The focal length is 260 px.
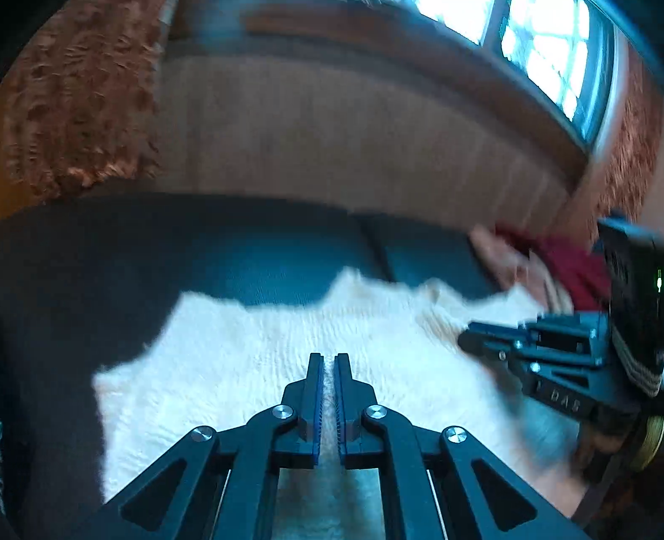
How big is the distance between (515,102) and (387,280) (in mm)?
699

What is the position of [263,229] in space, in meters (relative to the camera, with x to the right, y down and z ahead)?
(-0.085, -0.051, 0.314)

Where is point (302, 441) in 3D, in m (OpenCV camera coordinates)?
(-0.009, 0.055, 0.070)

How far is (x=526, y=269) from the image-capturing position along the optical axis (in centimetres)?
34.5

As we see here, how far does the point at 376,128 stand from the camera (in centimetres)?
52.5

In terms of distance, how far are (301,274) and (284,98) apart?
0.41 meters

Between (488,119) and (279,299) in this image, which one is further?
(488,119)

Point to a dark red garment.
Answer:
(574,266)

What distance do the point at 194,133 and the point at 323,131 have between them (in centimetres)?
27.9

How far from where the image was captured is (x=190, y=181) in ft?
1.66

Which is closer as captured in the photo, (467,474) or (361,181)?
(467,474)

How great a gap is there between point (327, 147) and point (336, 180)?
0.09m

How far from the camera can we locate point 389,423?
7.3cm

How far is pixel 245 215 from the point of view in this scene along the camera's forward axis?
1.085ft

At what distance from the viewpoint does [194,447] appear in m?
0.06

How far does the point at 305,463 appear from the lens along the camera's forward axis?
0.07m

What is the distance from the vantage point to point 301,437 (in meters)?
0.07

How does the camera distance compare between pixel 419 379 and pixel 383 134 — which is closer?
pixel 419 379
